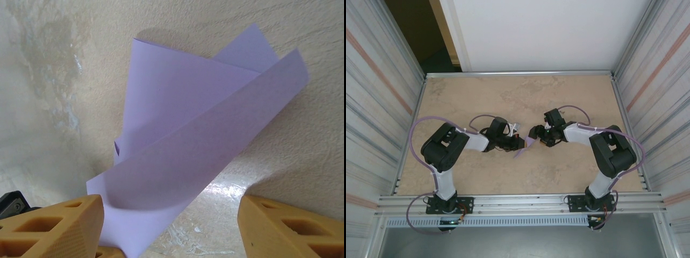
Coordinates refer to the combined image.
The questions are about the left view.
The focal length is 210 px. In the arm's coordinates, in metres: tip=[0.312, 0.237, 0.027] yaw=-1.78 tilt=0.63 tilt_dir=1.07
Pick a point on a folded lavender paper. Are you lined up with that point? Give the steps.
Folded lavender paper: at (199, 134)
Spot straight below the gripper: (172, 203)
Gap right in the picture ≈ 0.009 m
Gap up in the picture ≈ 0.034 m
Picture right, in the arm's axes = (cos(yaw), sin(yaw)) = (cos(-1.78), sin(-1.78)) = (-0.208, -0.978)
Picture up, in the arm's axes = (-sin(yaw), cos(yaw)) = (0.978, -0.208)
Move = gap right × picture right + gap up × picture up = 0.009 × (-0.208, -0.978) + 0.034 × (0.978, -0.208) = (0.031, -0.016) m
New position = tip + move = (0.312, 0.237) + (0.031, -0.016) = (0.343, 0.221) m
Distance to move = √(0.031² + (-0.016)²) = 0.035 m
Lined up (within 0.02 m)? 0.035 ≥ 0.02, so no
